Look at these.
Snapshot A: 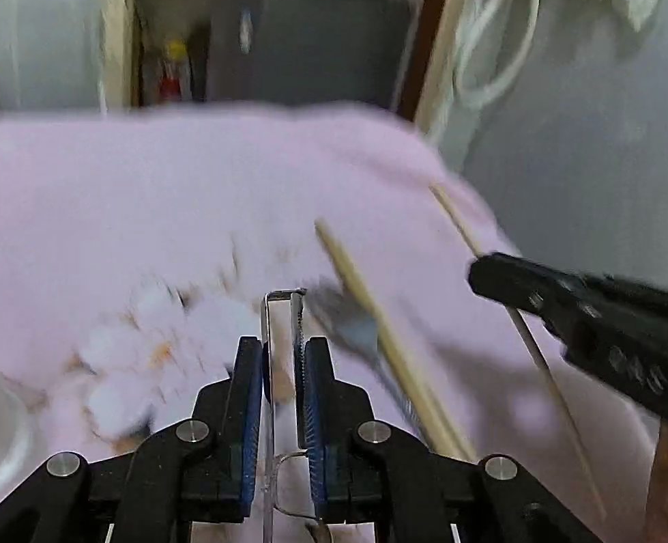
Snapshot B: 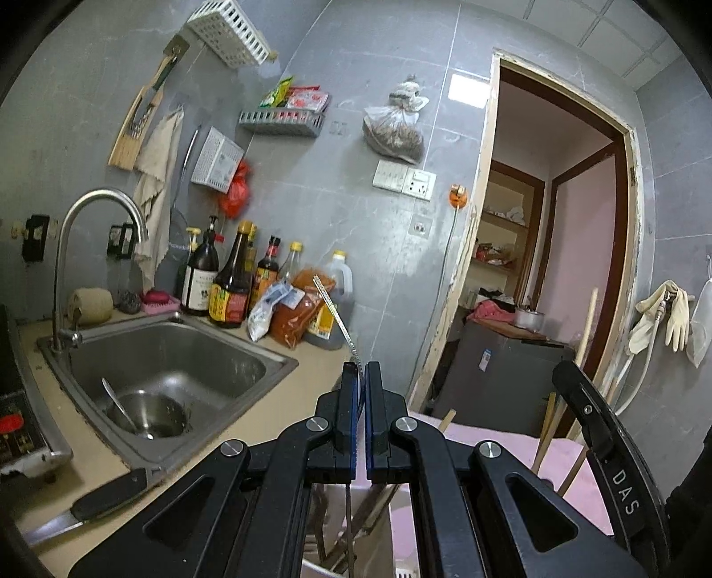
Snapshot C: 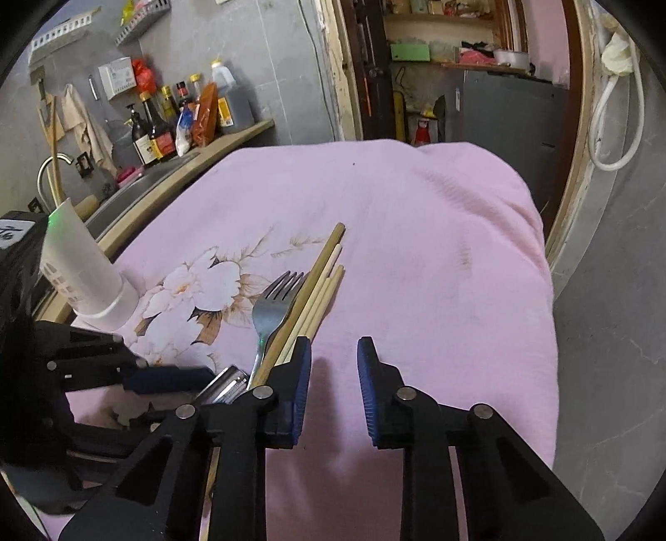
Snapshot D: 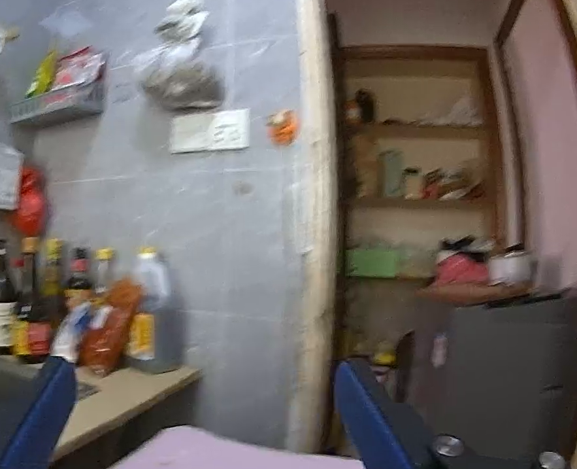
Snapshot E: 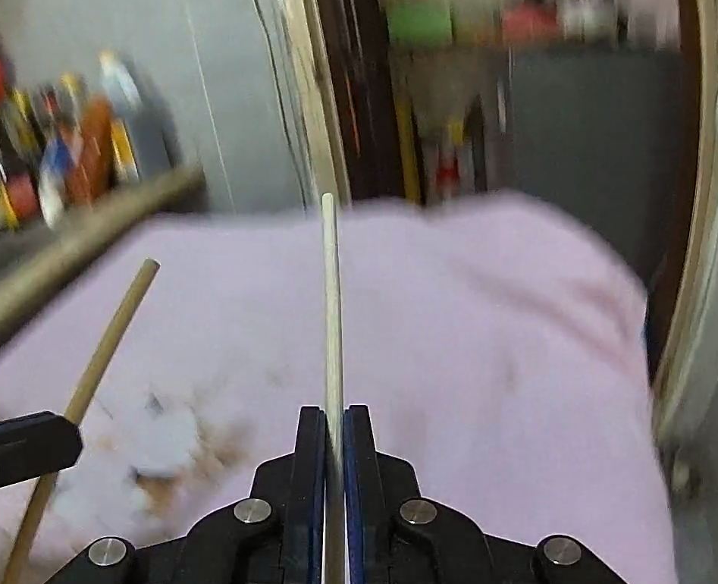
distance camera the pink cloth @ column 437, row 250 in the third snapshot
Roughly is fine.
approximately 177 mm
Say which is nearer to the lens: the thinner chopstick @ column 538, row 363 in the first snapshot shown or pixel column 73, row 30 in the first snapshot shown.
the thinner chopstick @ column 538, row 363 in the first snapshot shown
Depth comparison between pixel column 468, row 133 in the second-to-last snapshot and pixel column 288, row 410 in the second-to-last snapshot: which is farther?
pixel column 468, row 133 in the second-to-last snapshot
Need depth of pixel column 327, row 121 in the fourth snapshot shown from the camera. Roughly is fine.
approximately 817 mm
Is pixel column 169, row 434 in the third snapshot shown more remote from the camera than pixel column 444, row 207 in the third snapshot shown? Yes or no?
no
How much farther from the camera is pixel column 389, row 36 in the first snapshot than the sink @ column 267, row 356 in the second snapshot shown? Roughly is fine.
593 mm
